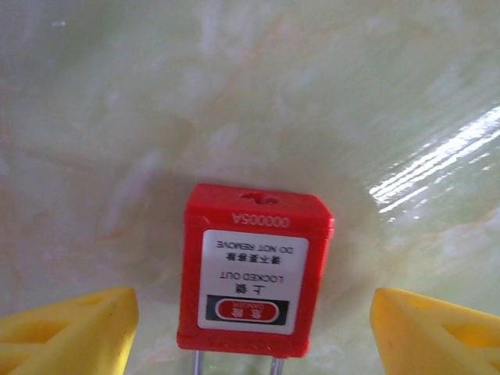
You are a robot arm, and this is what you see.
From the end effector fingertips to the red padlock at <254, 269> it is 1.6 centimetres.
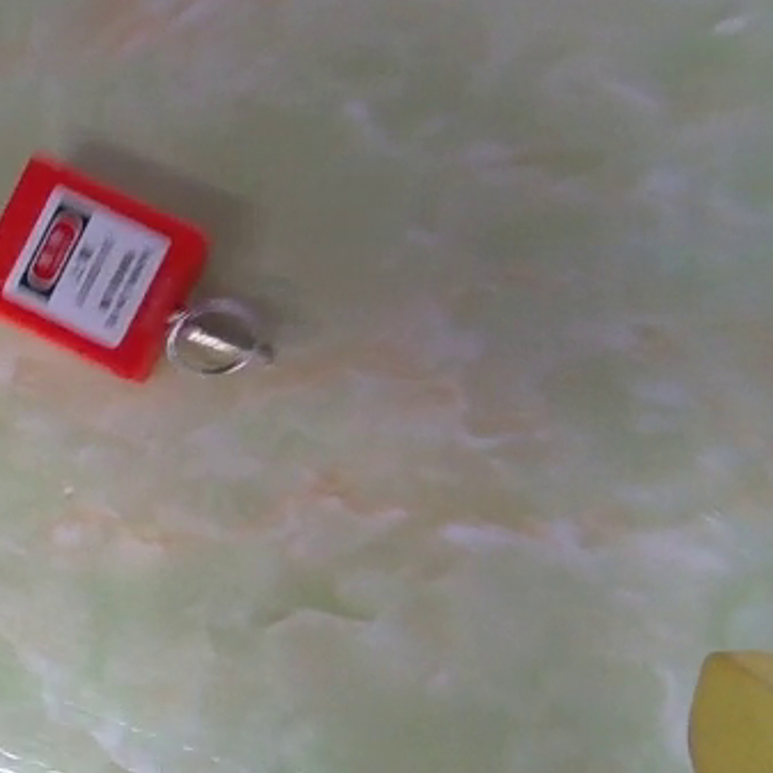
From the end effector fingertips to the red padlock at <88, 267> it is 13.3 centimetres.
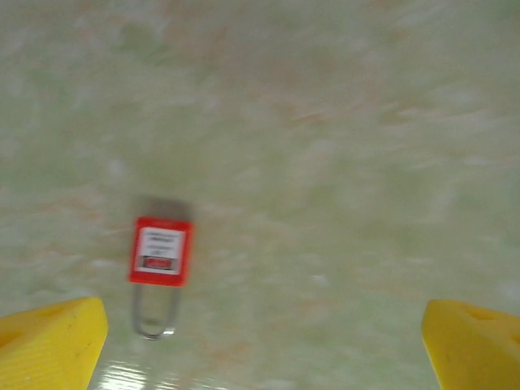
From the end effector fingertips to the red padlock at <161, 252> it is 14.2 centimetres.
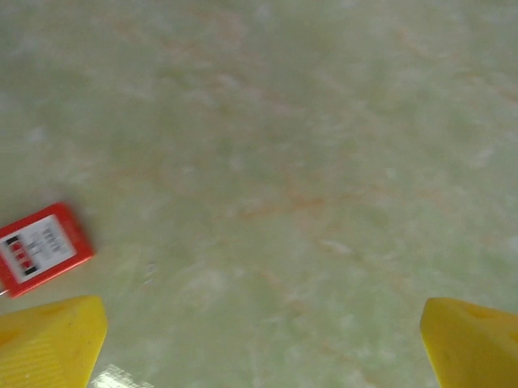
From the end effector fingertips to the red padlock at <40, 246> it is 15.3 centimetres.
